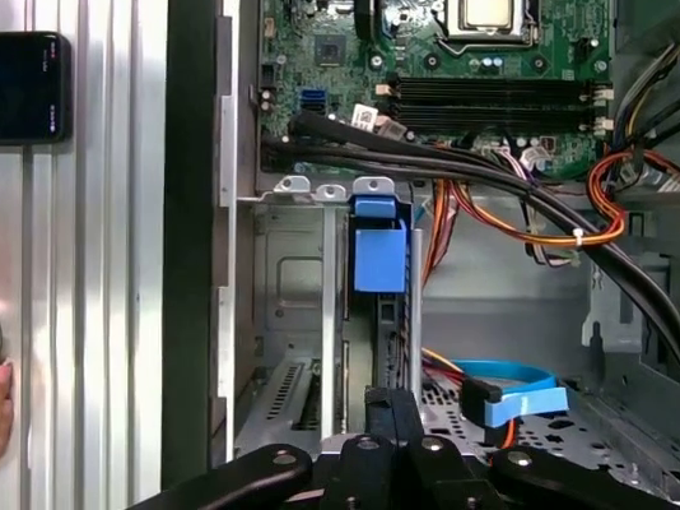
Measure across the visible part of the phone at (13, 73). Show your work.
Real size: about 8.0 cm
Edge pixels: (13, 32), (13, 144)
Size in pixels = 144 - 32 = 112 px
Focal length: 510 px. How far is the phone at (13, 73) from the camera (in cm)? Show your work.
Distance = focal length * real size / size in pixels = 510 * 8.0 / 112 = 36.4 cm
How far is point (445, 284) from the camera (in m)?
0.366
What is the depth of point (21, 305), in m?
0.369
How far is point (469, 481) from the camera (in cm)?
9.5
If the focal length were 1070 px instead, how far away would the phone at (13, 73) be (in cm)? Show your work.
Distance = focal length * real size / size in pixels = 1070 * 8.0 / 112 = 76.4 cm
